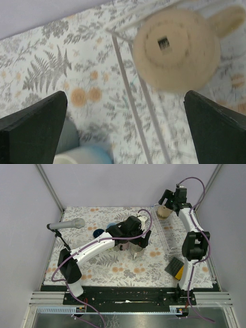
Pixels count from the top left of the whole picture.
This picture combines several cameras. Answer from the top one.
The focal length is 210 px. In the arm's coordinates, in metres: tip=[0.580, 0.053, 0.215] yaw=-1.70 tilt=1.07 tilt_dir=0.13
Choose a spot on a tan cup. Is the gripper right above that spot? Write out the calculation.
Tan cup: at (175, 51)
Spot straight below the gripper: (182, 97)
Gap right in the picture ~ 0.021 m (as if seen from straight overhead; perspective puts the point's pixel left of the landing spot)
Gap up in the picture ~ 0.046 m
Picture right, in the arm's axes = (cos(yaw), sin(yaw)) = (cos(-1.70), sin(-1.70)) = (-0.129, -0.992)
Picture up, in the arm's axes = (-sin(yaw), cos(yaw)) = (0.992, -0.129)
Move = gap right * picture right + gap up * picture up = 0.021 * (-0.129, -0.992) + 0.046 * (0.992, -0.129) = (0.043, -0.027) m
Goal = tip + move = (0.580, 0.053) + (0.043, -0.027) = (0.623, 0.026) m
Length of the move = sqrt(0.043**2 + (-0.027)**2) = 0.051 m
Lined up (within 0.02 m)? 0.051 >= 0.02, so no
